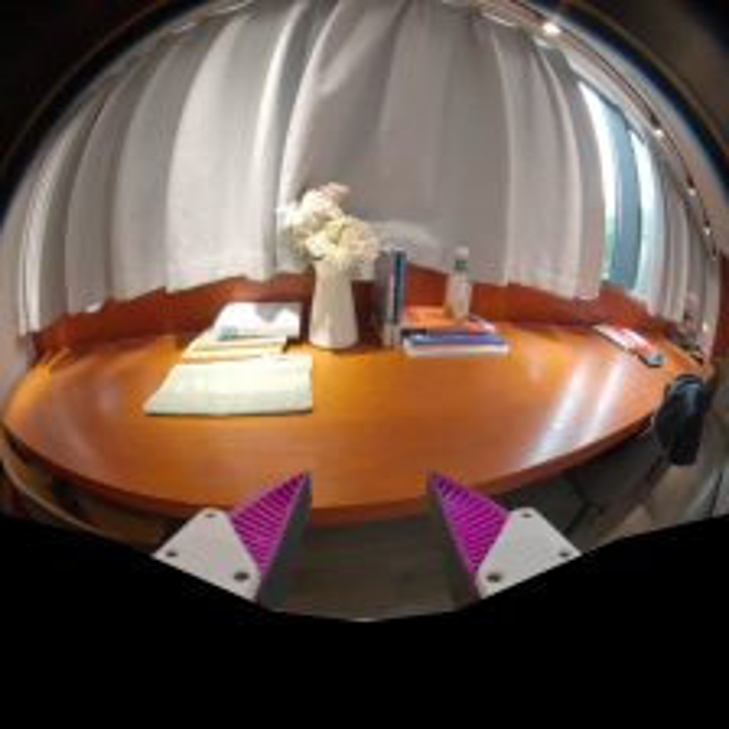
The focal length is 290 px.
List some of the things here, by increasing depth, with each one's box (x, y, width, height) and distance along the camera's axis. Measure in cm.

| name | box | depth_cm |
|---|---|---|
| folded light green cloth | [143, 355, 169, 62] | 54.5 |
| white flower | [277, 182, 101, 88] | 54.9 |
| book | [182, 332, 104, 29] | 64.3 |
| book | [371, 247, 26, 101] | 65.9 |
| white vase | [309, 260, 49, 88] | 66.7 |
| book | [195, 329, 91, 22] | 67.0 |
| book | [404, 332, 104, 26] | 67.9 |
| book | [212, 303, 91, 35] | 69.0 |
| clear plastic bottle | [443, 247, 29, 75] | 69.7 |
| book | [407, 329, 97, 19] | 71.2 |
| book | [400, 306, 98, 29] | 78.0 |

